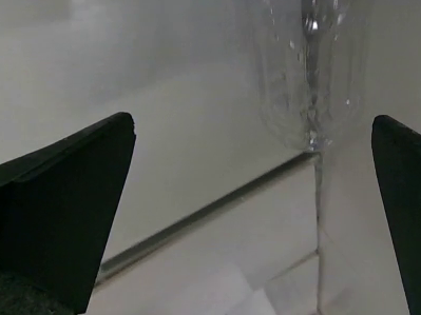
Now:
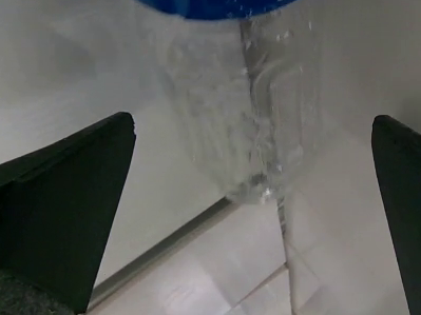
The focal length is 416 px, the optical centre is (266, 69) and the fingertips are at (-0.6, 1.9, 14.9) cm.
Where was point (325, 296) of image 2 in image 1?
[352, 292]
